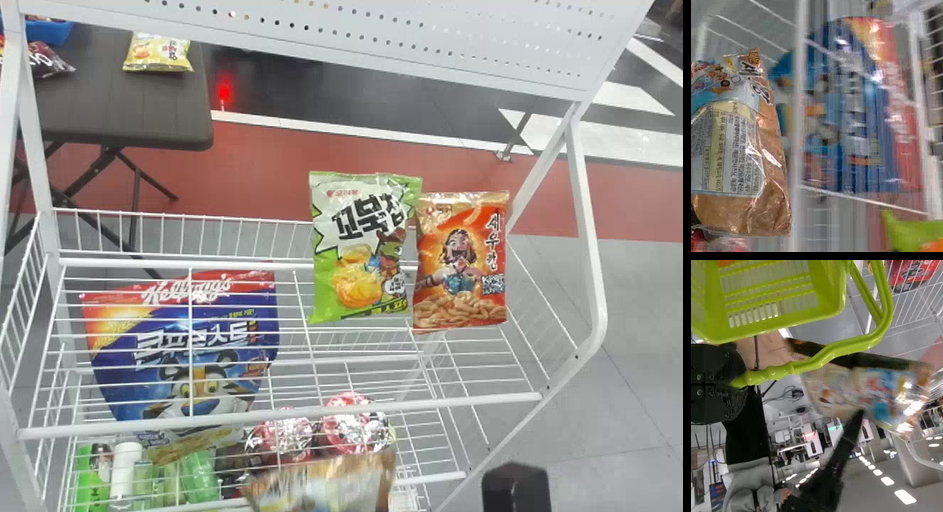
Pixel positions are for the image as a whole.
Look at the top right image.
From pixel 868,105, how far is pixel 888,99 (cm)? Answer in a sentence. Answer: They're about 3.6cm apart.
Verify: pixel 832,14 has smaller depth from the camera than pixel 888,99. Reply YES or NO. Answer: NO.
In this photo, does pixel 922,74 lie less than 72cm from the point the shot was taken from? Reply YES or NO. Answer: YES.
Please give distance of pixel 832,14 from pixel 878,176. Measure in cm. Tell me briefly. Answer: 173.0cm
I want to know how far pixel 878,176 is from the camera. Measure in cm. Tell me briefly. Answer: Approximately 46.5cm.
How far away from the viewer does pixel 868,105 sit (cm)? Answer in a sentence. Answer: It's 48.1cm away.
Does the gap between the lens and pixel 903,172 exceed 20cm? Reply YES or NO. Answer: YES.
